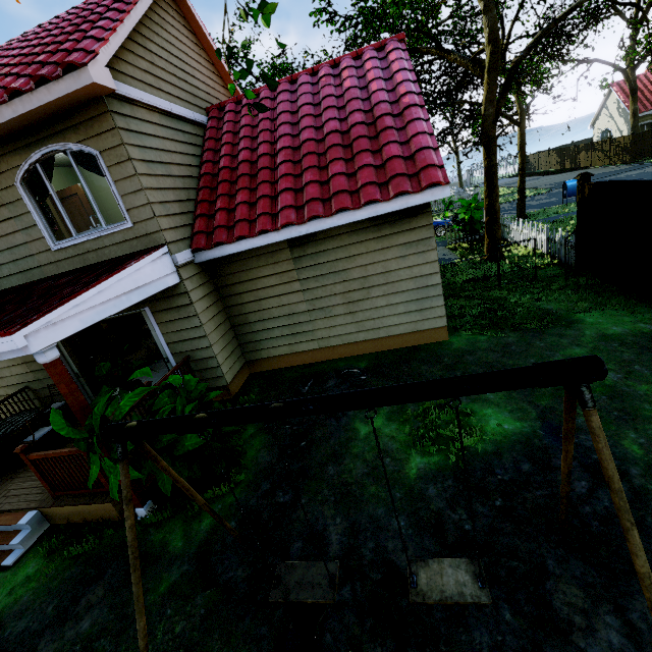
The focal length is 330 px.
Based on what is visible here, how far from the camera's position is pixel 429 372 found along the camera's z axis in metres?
6.42

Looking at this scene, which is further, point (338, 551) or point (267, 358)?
point (267, 358)

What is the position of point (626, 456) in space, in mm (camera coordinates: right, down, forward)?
(3386, 1478, 3680)

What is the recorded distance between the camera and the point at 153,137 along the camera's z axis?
6.47 meters

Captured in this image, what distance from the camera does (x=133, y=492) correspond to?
471 cm

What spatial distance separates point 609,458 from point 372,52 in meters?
9.36

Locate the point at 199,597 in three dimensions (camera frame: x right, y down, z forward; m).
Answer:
(-1.40, 2.99, 3.59)

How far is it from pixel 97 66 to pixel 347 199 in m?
4.39

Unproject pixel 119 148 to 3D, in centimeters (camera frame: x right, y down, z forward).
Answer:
(-361, -311, 570)

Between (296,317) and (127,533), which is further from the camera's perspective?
(296,317)

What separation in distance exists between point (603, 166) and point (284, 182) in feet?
120

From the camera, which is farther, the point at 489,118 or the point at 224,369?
the point at 489,118

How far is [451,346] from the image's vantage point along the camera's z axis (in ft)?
23.3

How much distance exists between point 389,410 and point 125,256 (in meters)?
5.84

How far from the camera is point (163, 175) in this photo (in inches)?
258

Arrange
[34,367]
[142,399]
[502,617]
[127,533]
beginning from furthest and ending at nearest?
[34,367] → [142,399] → [502,617] → [127,533]

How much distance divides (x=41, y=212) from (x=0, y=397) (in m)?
5.56

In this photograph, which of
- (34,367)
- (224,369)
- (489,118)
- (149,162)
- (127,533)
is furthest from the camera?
(489,118)

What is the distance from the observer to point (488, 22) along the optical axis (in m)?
8.87

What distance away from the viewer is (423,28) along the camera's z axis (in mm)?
11820

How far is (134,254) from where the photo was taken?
624 centimetres

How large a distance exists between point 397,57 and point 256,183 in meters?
4.27

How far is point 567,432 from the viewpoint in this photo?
2088 mm
